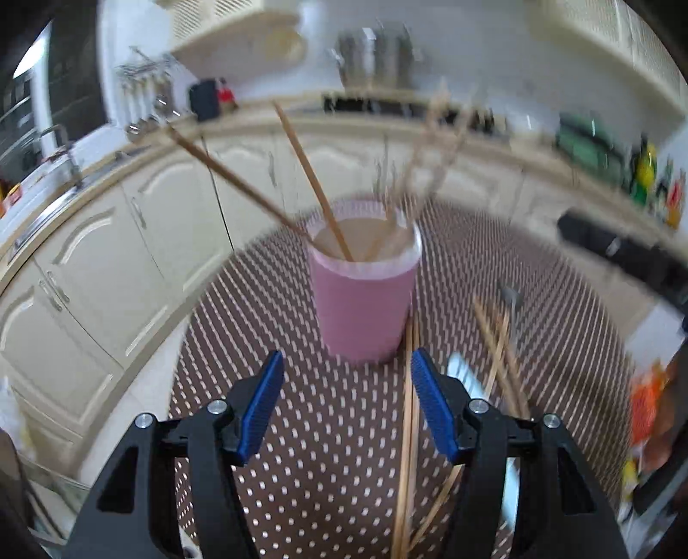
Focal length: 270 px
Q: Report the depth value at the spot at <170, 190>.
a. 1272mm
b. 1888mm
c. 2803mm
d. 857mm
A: d
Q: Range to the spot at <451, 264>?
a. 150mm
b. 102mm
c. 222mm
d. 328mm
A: d
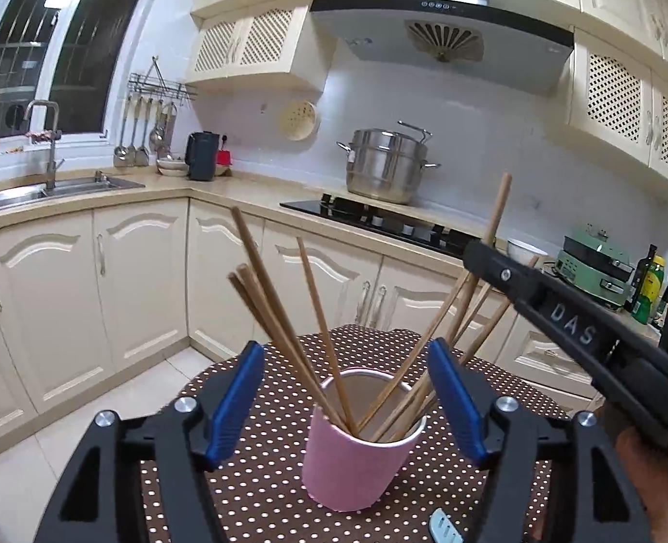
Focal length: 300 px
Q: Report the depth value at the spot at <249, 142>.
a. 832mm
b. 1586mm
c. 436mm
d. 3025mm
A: b
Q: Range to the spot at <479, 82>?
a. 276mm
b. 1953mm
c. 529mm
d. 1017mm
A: d
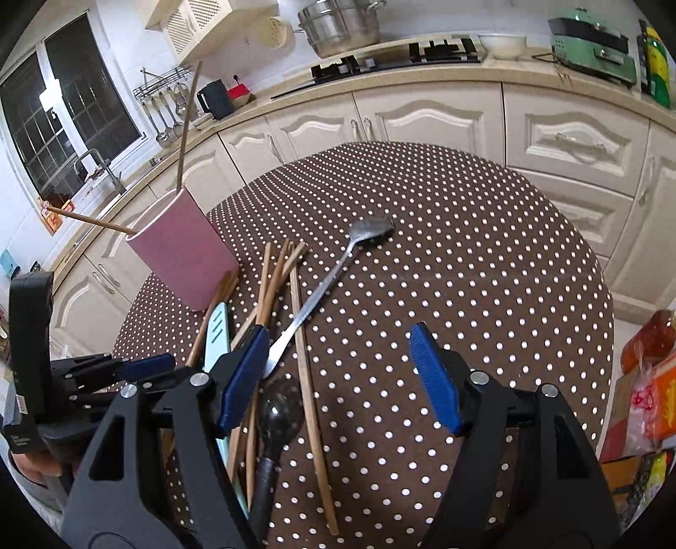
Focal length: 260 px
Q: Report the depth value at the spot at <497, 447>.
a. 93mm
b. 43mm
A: b
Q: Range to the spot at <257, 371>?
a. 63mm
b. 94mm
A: b
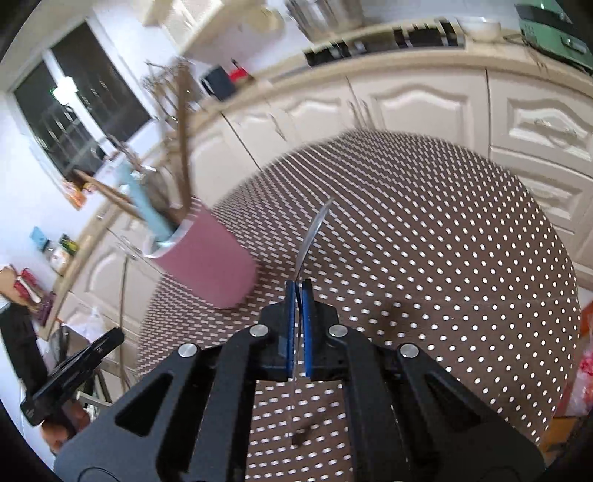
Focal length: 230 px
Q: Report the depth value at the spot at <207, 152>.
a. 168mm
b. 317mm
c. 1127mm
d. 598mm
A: c
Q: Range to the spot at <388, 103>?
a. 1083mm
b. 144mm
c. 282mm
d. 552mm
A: d
